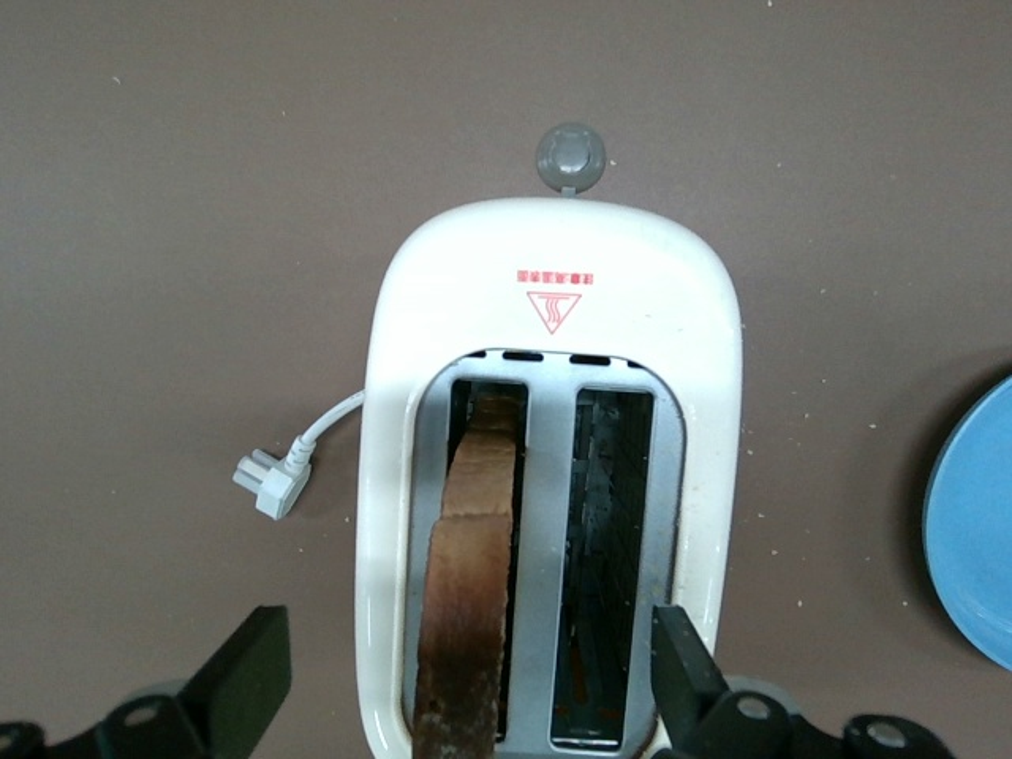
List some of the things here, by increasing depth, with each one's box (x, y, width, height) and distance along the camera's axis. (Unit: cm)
1. brown bread slice: [413, 398, 106, 361], 13.7 cm
2. blue plate: [923, 378, 89, 291], 35.4 cm

